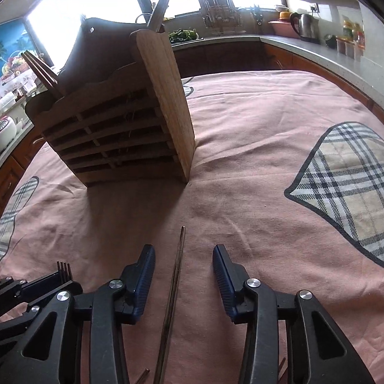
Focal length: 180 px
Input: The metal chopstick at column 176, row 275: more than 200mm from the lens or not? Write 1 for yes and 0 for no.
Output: 0
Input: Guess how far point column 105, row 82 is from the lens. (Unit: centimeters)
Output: 9.8cm
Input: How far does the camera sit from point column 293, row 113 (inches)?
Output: 8.2in
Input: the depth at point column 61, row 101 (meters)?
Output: 0.108m
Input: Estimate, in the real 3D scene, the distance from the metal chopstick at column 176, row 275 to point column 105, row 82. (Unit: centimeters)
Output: 14.3cm
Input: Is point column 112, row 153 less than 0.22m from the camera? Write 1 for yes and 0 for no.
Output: 1
